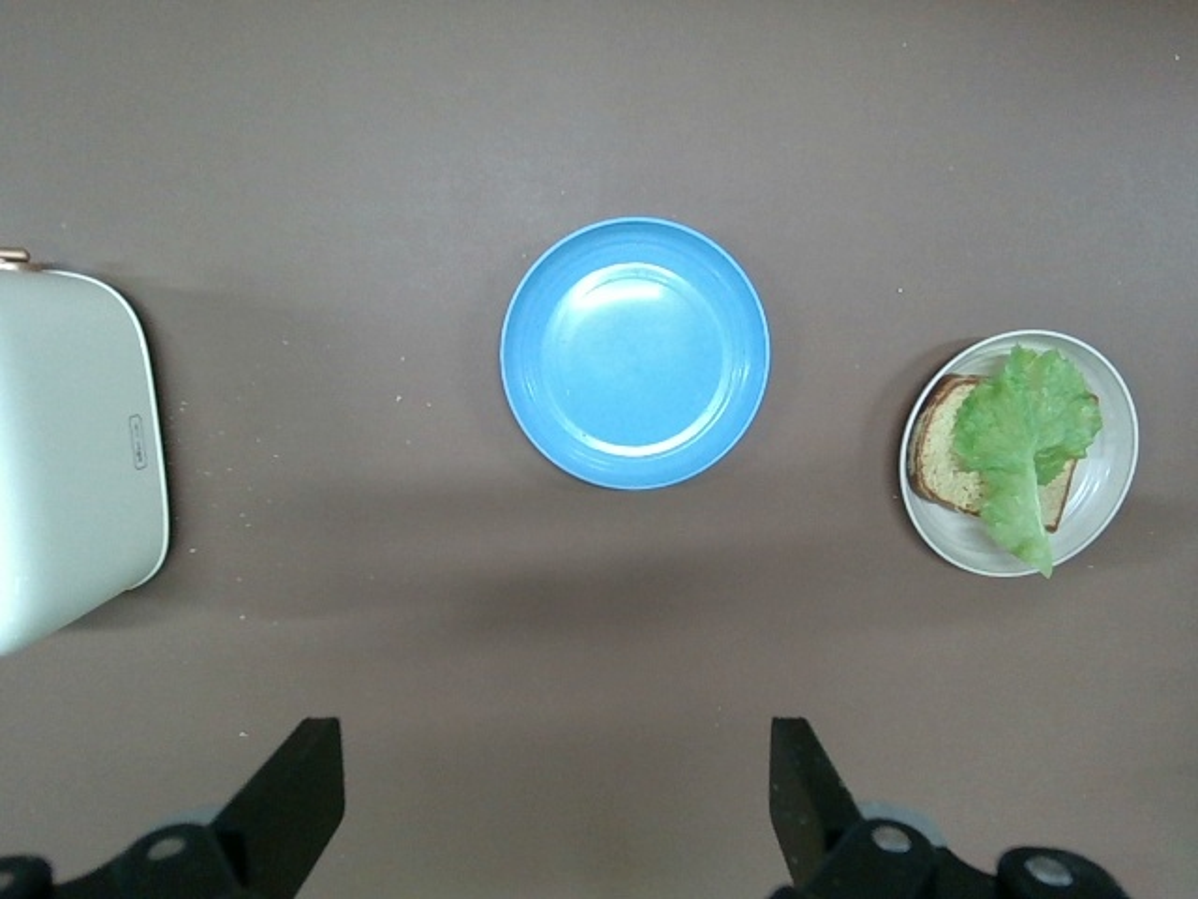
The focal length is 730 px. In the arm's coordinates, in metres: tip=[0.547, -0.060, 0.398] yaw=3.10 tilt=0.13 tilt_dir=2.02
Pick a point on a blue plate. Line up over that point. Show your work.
Blue plate: at (633, 347)
Spot straight below the gripper: (559, 435)
Gap right in the picture ≈ 0.058 m
Gap up in the picture ≈ 0.064 m
Picture right, in the arm's axes = (cos(yaw), sin(yaw)) = (cos(3.10), sin(3.10)) = (-0.999, 0.042)
Picture up, in the arm's axes = (-sin(yaw), cos(yaw)) = (-0.042, -0.999)
Move = gap right × picture right + gap up × picture up = 0.058 × (-0.999, 0.042) + 0.064 × (-0.042, -0.999) = (-0.061, -0.062) m
New position = tip + move = (0.547, -0.060) + (-0.061, -0.062) = (0.486, -0.122) m
Length of the move = √((-0.061)² + (-0.062)²) = 0.087 m
Lined up already (within 0.02 m)? 0.087 ≥ 0.02, so no
